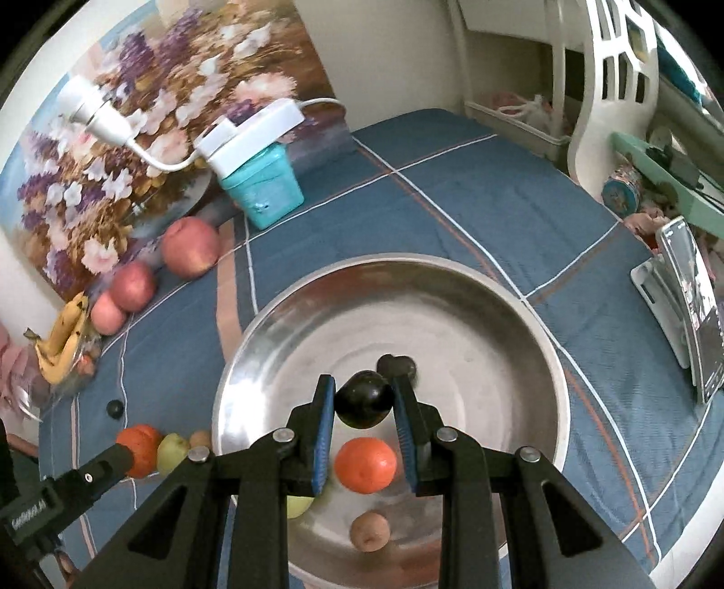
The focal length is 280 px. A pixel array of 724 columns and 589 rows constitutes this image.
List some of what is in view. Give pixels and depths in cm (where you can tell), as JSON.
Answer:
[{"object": "green fruit", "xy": [299, 506], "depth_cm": 14.2}, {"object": "dark fruit", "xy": [397, 366], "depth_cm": 17.5}, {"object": "dark plum", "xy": [364, 398], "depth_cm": 11.1}, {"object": "stand", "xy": [664, 313]}, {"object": "steel bowl", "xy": [453, 308], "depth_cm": 19.3}, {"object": "teal box", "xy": [264, 190], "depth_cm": 28.1}]

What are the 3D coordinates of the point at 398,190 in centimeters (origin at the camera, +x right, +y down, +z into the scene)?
(4.3, -13.6, 29.0)

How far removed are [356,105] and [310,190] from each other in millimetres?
201

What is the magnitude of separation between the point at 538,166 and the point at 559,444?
1.051 ft

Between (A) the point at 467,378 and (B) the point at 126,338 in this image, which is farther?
(B) the point at 126,338

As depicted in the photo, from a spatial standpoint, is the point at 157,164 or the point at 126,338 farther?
the point at 126,338

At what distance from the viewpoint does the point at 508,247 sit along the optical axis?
218 mm

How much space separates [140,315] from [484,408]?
1.432ft

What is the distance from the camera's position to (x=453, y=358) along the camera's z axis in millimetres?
185

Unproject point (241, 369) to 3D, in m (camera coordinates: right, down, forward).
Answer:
(-0.091, 0.044, 0.196)

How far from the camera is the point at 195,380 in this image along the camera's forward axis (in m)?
0.229

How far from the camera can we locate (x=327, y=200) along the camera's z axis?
314 millimetres

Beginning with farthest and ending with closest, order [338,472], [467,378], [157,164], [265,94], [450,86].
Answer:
[450,86]
[265,94]
[157,164]
[467,378]
[338,472]

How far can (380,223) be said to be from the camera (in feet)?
0.881

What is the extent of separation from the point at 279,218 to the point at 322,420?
0.289 meters

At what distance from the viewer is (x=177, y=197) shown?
12.09 inches

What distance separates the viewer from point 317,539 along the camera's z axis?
0.137 metres

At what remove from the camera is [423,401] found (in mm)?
177
